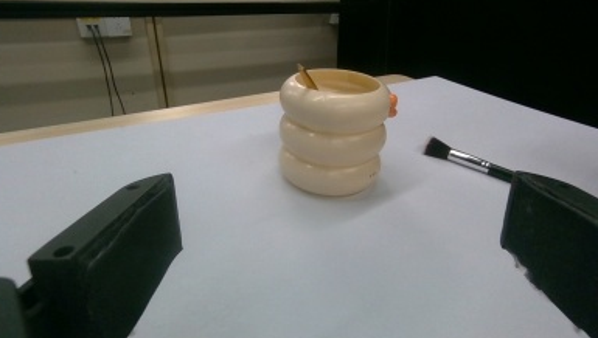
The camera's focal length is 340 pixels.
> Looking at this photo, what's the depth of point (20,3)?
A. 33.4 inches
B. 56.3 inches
A
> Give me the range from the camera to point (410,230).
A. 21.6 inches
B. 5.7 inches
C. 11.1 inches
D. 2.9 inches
C
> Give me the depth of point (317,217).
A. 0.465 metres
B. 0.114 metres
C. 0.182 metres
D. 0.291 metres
D
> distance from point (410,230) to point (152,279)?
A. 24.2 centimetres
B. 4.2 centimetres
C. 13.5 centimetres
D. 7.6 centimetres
A
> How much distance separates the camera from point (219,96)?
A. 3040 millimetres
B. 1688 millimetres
B
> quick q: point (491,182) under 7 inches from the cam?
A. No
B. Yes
A
